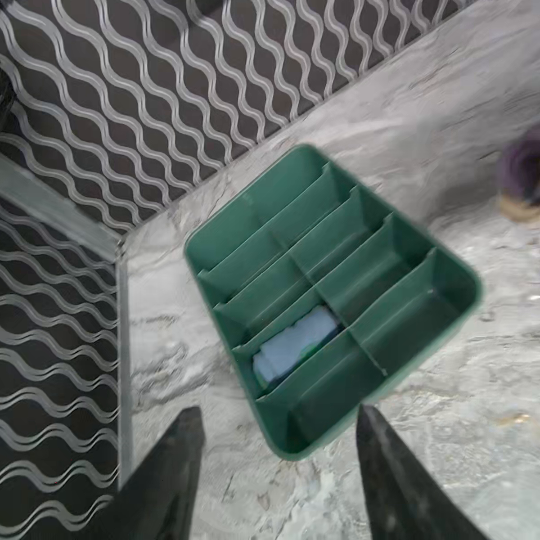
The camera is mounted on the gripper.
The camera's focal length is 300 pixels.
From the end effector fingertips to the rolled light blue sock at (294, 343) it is 0.238 meters.
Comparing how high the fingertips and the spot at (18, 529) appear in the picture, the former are higher.
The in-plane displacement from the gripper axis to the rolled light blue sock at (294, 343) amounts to 0.019 meters to the right and 0.141 meters down.
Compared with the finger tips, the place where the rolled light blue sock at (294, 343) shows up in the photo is higher.
